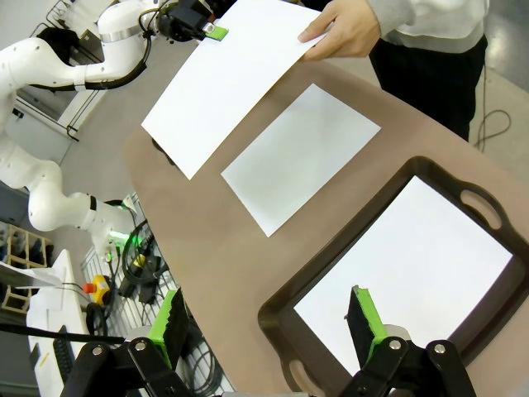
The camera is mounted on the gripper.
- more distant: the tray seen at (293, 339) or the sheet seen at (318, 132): sheet
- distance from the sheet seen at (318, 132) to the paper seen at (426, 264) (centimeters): 32.9
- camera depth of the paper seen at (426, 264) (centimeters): 39.6
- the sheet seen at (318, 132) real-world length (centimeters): 29.5
